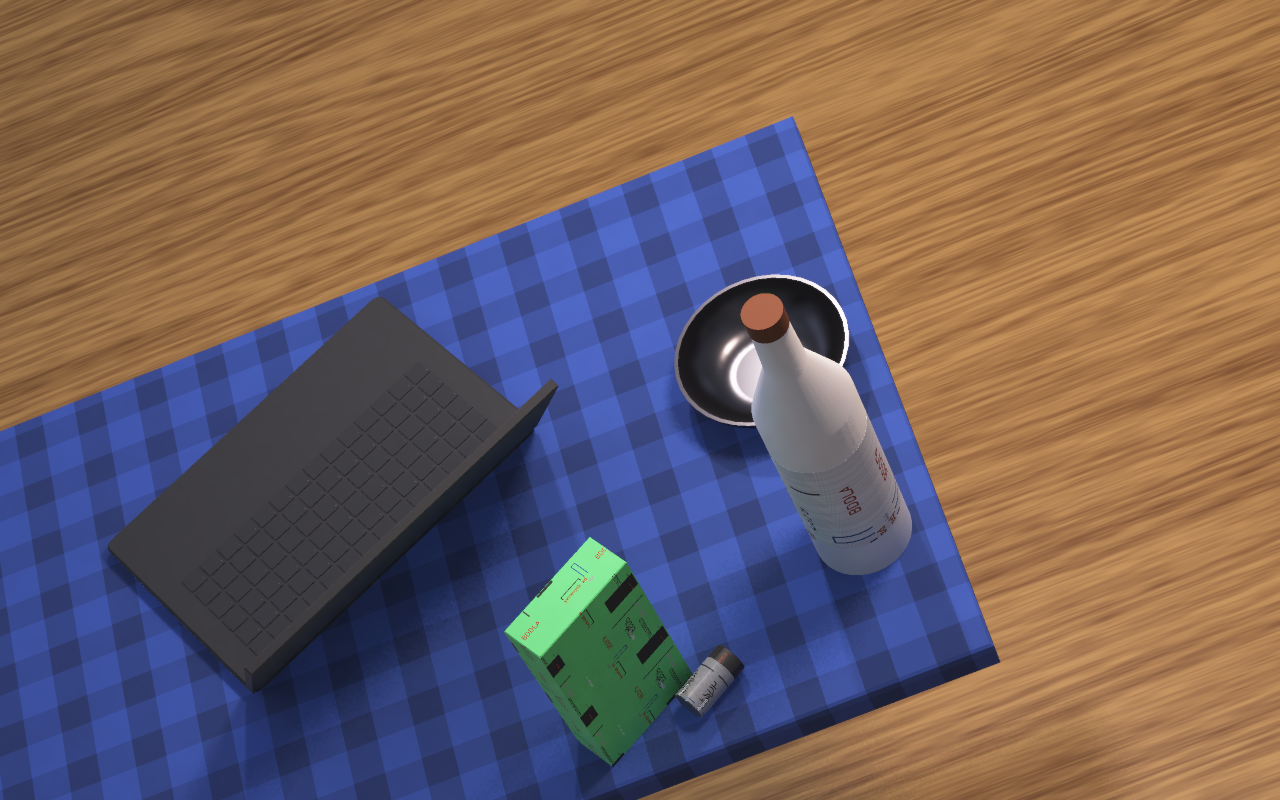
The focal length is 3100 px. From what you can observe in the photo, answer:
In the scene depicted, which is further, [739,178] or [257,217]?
[257,217]

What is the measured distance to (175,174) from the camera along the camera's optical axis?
12.255 ft

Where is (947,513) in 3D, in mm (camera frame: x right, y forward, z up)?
(314, 3164, -116)

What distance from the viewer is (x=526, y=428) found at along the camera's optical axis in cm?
241.0

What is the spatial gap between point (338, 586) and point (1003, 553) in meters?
1.043

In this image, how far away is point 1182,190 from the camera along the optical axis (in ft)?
10.811

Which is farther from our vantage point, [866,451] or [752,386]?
[752,386]

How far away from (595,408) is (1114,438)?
2.776 ft

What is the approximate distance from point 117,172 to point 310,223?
29.2 cm

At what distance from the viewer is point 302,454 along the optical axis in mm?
2533

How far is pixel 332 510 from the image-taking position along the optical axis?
249.2cm

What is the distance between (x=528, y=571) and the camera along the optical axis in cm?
242.0

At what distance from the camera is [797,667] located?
7.559ft

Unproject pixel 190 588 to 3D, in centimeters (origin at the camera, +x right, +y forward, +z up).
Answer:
(-36.1, 249.1, -15.1)

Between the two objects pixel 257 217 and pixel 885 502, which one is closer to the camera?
pixel 885 502

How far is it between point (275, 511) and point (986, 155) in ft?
3.839

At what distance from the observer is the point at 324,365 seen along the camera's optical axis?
2.576 m

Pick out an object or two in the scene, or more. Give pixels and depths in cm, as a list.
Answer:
- battery [709, 681]: 229.1 cm
- box [599, 651]: 221.5 cm
